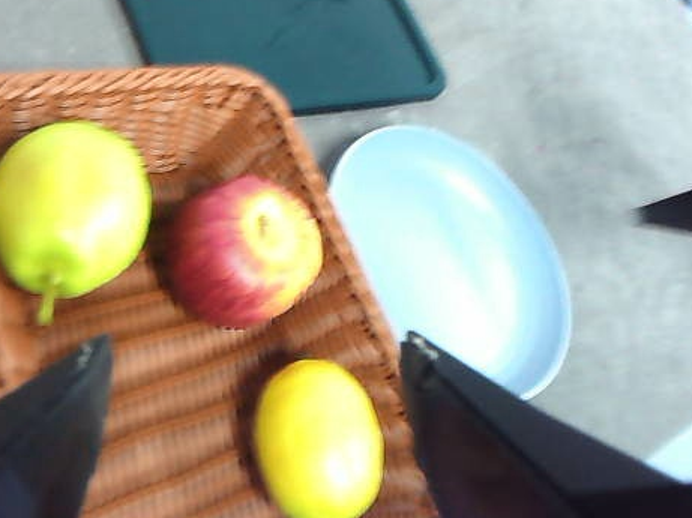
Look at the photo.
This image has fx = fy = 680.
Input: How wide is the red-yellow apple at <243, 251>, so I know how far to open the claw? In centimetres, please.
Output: 7.9 centimetres
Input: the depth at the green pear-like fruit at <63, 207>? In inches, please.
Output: 10.9 inches
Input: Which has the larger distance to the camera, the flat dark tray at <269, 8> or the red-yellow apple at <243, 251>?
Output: the flat dark tray
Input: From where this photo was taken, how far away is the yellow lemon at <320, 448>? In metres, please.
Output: 0.299 metres
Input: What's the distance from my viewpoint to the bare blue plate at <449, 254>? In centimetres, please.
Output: 49.0 centimetres
